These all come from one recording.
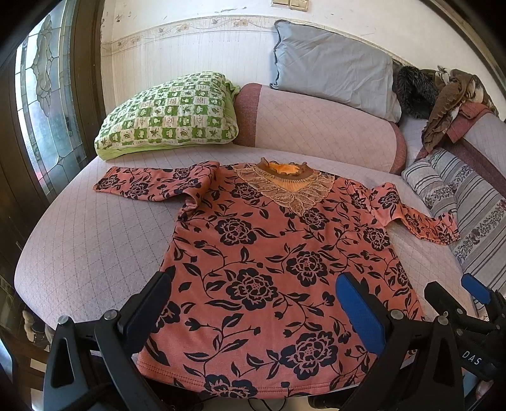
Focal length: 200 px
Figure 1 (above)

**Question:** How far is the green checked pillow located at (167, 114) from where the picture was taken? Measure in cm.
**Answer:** Looks like 51.4cm.

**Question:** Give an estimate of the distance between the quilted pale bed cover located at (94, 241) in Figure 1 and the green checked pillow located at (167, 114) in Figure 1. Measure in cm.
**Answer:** That's roughly 43.1cm.

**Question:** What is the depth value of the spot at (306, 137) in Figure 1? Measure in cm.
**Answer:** Depth: 66.5cm.

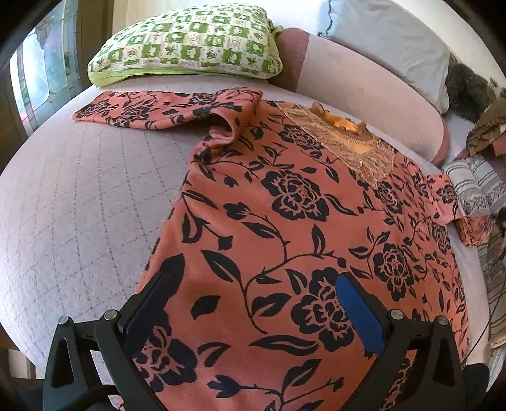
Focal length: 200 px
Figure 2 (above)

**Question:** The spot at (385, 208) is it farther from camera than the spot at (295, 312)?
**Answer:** Yes.

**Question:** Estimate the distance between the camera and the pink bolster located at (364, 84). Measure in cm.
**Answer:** Somewhere near 41.8cm.

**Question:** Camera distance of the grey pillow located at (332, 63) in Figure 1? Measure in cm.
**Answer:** Its depth is about 58.8cm.

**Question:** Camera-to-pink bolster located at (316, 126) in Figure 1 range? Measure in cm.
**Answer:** Depth: 64.6cm.

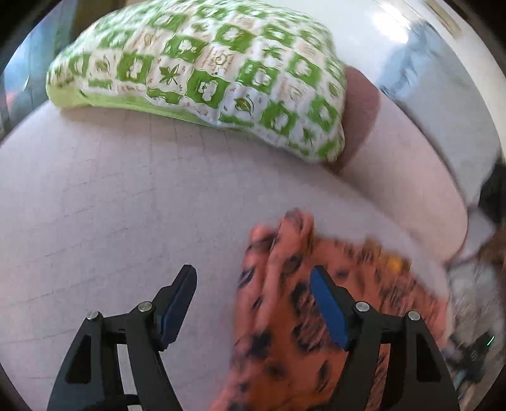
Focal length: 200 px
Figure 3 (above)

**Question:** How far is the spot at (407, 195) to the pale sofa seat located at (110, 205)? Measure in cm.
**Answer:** It comes to 57.7cm.

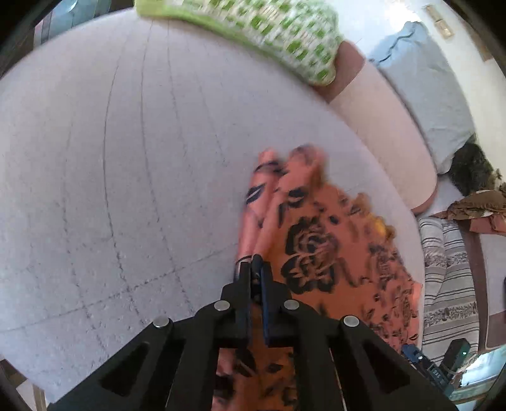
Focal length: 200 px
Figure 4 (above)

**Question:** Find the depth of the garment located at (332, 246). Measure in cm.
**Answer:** Depth: 18.1cm.

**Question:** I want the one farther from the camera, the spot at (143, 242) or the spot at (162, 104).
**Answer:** I think the spot at (162, 104).

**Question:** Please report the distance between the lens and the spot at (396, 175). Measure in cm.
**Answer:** About 60.6cm.

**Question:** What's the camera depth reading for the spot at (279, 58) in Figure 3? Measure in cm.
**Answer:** The camera is 18.1cm from the spot at (279, 58) in Figure 3.

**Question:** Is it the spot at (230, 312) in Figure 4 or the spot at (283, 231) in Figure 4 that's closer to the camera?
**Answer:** The spot at (230, 312) in Figure 4 is nearer the lens.

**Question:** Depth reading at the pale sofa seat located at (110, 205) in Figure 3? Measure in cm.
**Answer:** Its depth is about 15.5cm.

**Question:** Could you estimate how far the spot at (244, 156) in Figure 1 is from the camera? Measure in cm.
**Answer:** About 61.3cm.

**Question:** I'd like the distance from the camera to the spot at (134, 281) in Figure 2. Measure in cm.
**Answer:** That's 12.4cm.

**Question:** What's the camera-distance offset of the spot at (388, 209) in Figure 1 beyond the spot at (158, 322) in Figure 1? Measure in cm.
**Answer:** The spot at (388, 209) in Figure 1 is 20.0cm farther back.

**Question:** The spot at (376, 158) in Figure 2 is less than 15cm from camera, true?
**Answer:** No.

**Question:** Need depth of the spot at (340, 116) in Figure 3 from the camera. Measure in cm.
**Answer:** I'd say 22.8cm.

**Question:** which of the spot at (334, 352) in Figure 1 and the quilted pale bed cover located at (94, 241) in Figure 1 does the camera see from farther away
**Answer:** The more distant is the quilted pale bed cover located at (94, 241) in Figure 1.

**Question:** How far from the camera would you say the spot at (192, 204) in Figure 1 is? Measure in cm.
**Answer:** That's 38.3cm.

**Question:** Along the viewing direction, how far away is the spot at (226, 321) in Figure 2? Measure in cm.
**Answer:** About 11.9cm from the camera.

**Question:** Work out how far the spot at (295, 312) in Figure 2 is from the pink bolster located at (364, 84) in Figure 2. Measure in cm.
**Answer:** Roughly 62.1cm in a straight line.

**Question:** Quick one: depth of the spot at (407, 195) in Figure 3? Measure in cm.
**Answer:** It's roughly 37.5cm from the lens.

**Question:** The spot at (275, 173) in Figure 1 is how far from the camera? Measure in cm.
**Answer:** That's 53.0cm.

